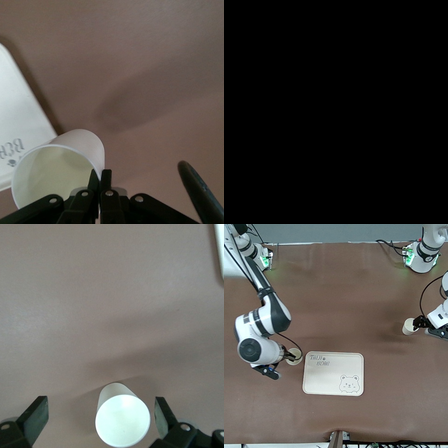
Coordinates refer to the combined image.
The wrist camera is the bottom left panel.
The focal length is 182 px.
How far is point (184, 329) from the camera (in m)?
0.337
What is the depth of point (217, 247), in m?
0.330
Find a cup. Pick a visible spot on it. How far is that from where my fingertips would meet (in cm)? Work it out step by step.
Where the fingertips would meet: at (101, 406), depth: about 16.4 cm
Cup: at (122, 420), depth: about 25.4 cm
Forward = object depth - fingertip depth = 25.4 - 16.4 = 9.0 cm
Right of the fingertips: about 2.4 cm
Down from the fingertips: about 5.4 cm
Total distance = sqrt(forward^2 + right^2 + down^2) = sqrt(9.0^2 + 2.4^2 + 5.4^2) = 10.8 cm
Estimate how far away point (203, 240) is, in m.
0.326
